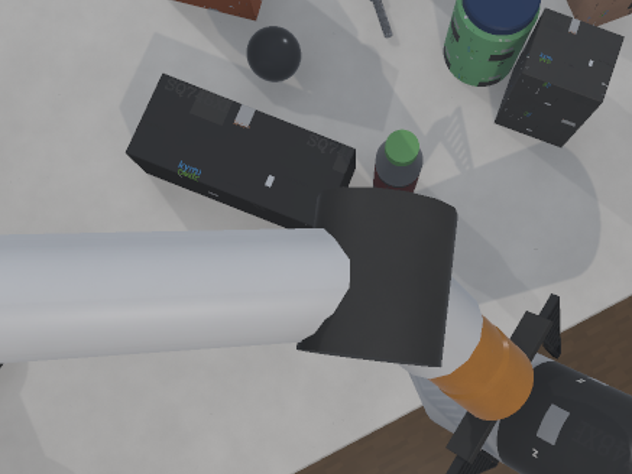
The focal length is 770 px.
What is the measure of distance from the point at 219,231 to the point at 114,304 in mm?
64

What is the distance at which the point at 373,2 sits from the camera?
0.838 metres

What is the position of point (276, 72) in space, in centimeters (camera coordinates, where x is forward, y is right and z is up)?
(79.6, -3.9, 16.7)

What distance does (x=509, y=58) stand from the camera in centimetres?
75.6

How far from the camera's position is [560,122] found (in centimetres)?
74.6

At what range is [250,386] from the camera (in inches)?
30.70

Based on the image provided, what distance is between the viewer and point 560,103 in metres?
0.706

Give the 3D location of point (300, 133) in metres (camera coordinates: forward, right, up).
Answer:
(0.746, -0.015, 0.099)

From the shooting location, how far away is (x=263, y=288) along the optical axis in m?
0.382

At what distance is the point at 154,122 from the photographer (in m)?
0.754

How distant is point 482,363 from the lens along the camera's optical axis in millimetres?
465
